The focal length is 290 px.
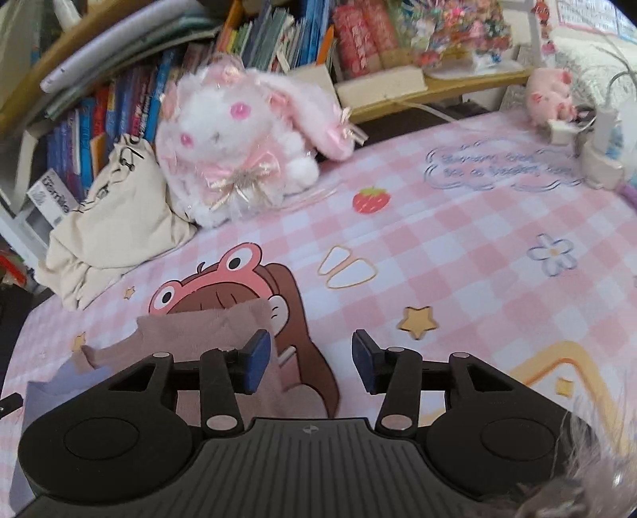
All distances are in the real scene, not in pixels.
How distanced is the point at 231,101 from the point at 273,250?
5.85 inches

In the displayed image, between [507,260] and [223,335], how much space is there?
8.52 inches

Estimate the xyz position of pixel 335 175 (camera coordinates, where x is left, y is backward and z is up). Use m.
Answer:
(-0.031, -0.325, 0.102)

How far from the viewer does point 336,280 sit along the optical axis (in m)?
0.23

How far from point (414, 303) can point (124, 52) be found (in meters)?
0.42

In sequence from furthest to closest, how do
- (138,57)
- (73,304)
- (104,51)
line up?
(73,304) > (138,57) > (104,51)

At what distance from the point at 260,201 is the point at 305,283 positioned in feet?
0.40

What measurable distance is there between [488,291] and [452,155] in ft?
0.59

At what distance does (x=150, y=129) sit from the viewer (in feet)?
1.18

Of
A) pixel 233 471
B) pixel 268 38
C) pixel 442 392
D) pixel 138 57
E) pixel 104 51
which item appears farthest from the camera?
pixel 268 38

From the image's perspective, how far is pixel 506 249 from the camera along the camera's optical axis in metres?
0.19

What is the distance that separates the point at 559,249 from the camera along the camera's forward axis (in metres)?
0.17

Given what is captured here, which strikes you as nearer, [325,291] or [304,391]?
[304,391]

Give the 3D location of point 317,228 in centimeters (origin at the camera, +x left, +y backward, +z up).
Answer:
(-0.9, -27.7, 3.5)

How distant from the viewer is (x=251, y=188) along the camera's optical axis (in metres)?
0.30

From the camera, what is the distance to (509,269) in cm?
17.9

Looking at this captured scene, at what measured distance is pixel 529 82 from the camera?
0.855 ft

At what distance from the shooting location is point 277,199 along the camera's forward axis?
310 millimetres

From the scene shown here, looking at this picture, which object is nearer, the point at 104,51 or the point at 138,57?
the point at 104,51

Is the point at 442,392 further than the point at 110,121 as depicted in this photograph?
No

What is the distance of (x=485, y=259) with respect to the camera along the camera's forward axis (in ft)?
0.63

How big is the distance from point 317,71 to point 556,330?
0.36 meters

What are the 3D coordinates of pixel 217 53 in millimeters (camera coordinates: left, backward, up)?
(122, -315, 286)
